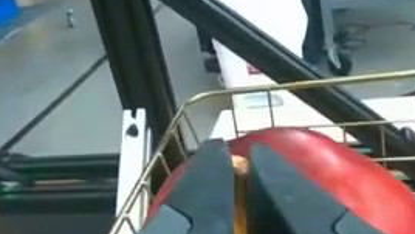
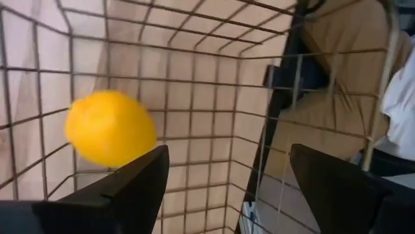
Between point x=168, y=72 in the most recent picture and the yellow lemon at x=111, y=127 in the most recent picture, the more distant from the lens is point x=168, y=72 in the most recent picture.
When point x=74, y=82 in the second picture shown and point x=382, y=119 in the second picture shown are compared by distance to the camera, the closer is point x=74, y=82 in the second picture shown.
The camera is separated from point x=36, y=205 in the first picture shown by 50cm.
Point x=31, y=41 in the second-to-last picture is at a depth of 393cm.
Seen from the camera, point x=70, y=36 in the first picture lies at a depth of 384cm.
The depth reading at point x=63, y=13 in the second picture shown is 16cm.
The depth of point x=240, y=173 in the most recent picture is 26cm.
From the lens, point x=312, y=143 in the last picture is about 59cm away.
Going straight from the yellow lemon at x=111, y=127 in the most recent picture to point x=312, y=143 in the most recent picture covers 57cm.
